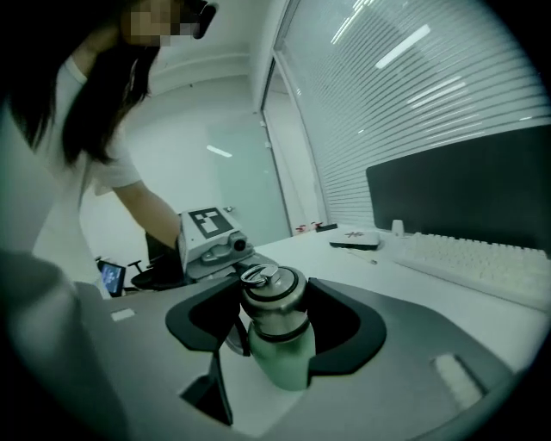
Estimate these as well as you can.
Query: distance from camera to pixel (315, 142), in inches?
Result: About 28.5 inches
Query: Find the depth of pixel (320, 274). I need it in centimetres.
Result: About 30.0 centimetres
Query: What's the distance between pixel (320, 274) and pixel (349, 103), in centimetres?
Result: About 66.1 centimetres
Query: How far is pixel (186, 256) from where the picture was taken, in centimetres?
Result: About 13.1 centimetres
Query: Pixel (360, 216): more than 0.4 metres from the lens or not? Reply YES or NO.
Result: YES
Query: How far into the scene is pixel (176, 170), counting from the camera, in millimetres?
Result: About 1457 millimetres
